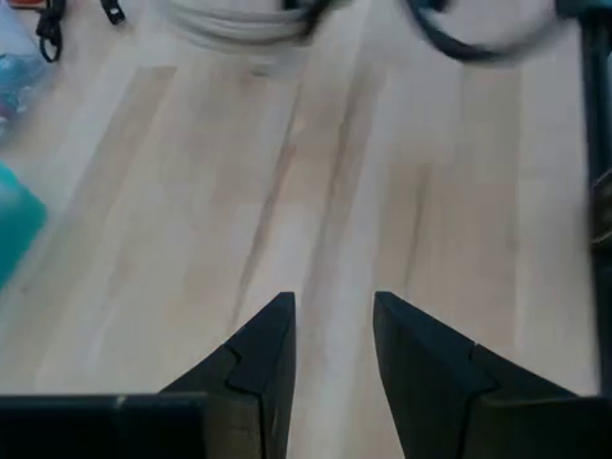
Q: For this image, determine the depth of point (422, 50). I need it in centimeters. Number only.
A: 38.5
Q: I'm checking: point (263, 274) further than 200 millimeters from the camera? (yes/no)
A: yes
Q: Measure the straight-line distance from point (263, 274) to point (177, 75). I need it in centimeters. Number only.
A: 24.9
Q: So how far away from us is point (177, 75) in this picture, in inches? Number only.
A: 16.8
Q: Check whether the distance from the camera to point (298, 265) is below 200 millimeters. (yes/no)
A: no
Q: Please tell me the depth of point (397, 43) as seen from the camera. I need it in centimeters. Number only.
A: 39.4
